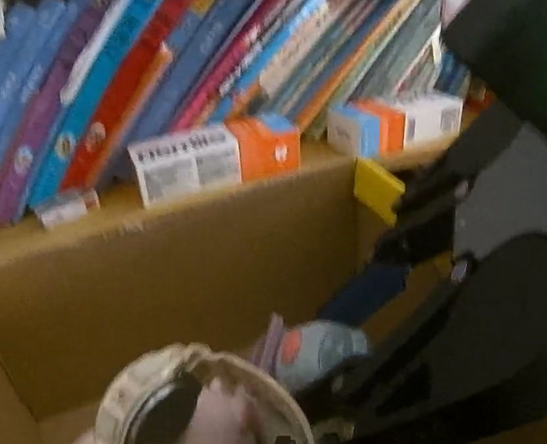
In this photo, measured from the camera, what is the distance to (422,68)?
51.7 centimetres

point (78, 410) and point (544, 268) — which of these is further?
point (78, 410)

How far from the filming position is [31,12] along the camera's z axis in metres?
0.35

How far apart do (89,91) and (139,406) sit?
326mm

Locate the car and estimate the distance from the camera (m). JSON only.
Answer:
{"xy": [321, 345], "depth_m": 0.203}

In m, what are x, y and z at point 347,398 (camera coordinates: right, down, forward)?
(0.024, 0.056, 0.149)

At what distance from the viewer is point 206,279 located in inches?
10.76

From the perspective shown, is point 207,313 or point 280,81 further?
point 280,81

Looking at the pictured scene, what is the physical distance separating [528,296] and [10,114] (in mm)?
412

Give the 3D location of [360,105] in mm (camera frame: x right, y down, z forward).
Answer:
(84, -119, 481)

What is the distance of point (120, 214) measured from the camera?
40.3 centimetres

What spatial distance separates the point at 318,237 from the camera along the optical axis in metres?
0.29

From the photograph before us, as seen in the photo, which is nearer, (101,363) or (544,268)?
(544,268)

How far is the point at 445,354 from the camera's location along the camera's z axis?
11.5 centimetres

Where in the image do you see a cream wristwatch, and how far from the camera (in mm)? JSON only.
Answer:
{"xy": [153, 412], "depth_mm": 147}

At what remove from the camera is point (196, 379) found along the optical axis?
0.16 metres

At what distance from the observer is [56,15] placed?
0.36 m

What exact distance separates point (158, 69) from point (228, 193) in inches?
8.06

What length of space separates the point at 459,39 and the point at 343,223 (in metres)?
0.23
